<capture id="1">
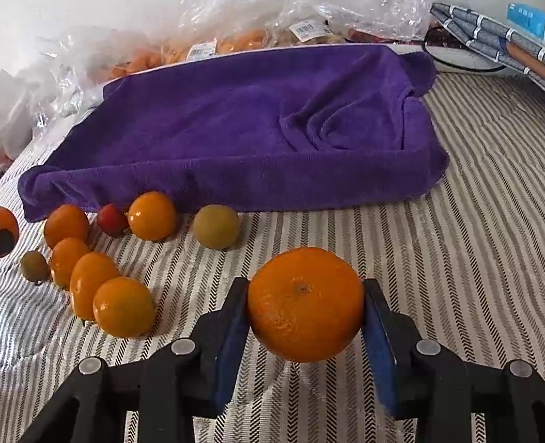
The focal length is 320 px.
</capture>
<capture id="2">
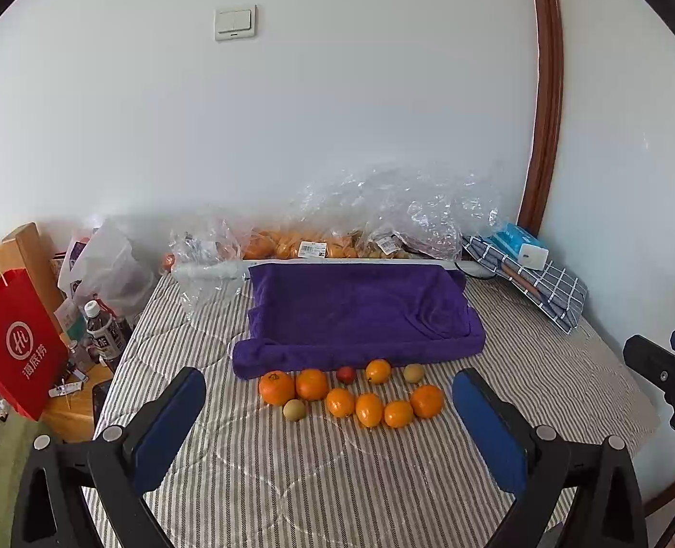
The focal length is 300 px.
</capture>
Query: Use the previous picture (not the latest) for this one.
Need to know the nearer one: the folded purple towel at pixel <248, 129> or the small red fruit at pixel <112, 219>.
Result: The small red fruit
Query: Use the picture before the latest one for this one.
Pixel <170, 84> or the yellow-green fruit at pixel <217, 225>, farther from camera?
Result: Pixel <170, 84>
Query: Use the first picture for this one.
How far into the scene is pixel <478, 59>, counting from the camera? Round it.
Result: 27 cm
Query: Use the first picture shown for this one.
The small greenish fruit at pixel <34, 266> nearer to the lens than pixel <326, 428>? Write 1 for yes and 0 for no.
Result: 0
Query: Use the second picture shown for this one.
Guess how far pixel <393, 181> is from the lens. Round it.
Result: 64 cm
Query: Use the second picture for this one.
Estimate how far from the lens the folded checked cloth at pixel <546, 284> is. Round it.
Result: 49 cm
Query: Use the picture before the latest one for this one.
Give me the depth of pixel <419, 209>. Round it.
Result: 18 cm
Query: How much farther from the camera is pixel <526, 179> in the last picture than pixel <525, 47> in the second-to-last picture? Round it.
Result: 51 cm
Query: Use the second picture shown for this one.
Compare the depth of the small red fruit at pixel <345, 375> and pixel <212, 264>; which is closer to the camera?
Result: The small red fruit at pixel <345, 375>
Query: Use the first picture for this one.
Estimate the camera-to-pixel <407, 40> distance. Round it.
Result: 29 cm
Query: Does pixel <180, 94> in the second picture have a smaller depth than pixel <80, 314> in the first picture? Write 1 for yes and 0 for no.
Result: 0
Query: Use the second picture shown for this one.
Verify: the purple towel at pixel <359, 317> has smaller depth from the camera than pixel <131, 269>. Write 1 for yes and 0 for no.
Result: 1
